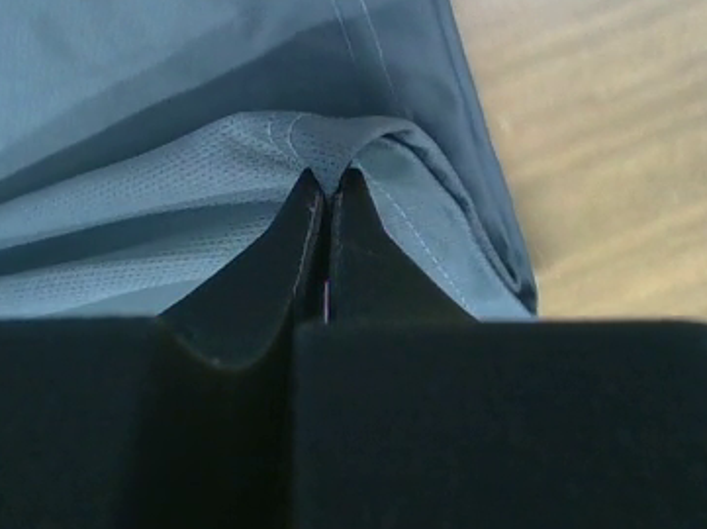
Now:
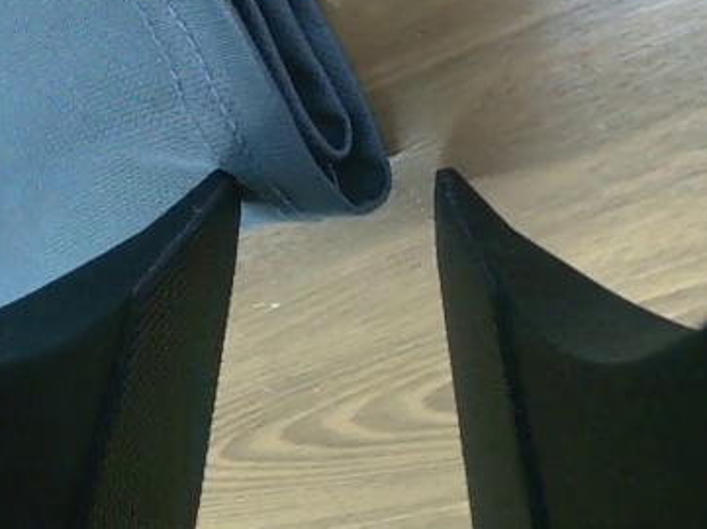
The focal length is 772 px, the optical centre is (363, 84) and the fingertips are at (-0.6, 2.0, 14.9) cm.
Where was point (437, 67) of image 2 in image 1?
[568, 168]
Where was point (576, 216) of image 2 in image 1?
[652, 260]
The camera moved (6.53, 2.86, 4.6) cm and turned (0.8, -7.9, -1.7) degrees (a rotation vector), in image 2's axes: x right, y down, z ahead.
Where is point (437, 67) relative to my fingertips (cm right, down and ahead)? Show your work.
Same point in image 1: (568, 168)
Lens distortion: small
Corrected for the turn = (568, 168) rotated by (-0.8, 7.9, 1.7) degrees = (685, 191)
Disparity in x = 685 - 437 = 248 px
Pixels from centre = 685 - 363 = 322 px
Depth = (focal length × move right - pixels from centre × move ahead) / disparity = (772 × 6.53 - 322 × 4.6) / 248 = (5041.16 - 1481.2) / 248 = 3559.96 / 248 = 14.4 cm
Right of the camera = (x - centre x) × depth / focal length = (437 - 363) × 14.4 / 772 = 1.4 cm
Down from the camera = (y - centre y) × depth / focal length = (67 - 84) × 14.4 / 772 = -0.3 cm
Offset = (right, down, depth) - fingertips = (1.4, -0.3, 14.4) - (-0.6, 2.0, 14.9) = (2.0, -2.3, -0.5) cm
Between the fingers? no
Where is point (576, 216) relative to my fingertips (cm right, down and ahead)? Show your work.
Same point in image 1: (652, 260)
Lens distortion: small
Corrected for the turn = (652, 260) rotated by (-0.8, 7.9, 1.7) degrees = (776, 294)
Disparity in x = 776 - 576 = 200 px
Pixels from centre = 776 - 363 = 413 px
Depth = (focal length × move right - pixels from centre × move ahead) / disparity = (772 × 6.53 - 413 × 4.6) / 200 = (5041.16 - 1899.8) / 200 = 3141.36 / 200 = 15.7 cm
Right of the camera = (x - centre x) × depth / focal length = (576 - 363) × 15.7 / 772 = 4.3 cm
Down from the camera = (y - centre y) × depth / focal length = (216 - 84) × 15.7 / 772 = 2.7 cm
Offset = (right, down, depth) - fingertips = (4.3, 2.7, 15.7) - (-0.6, 2.0, 14.9) = (4.9, 0.7, 0.8) cm
Between the fingers? maybe
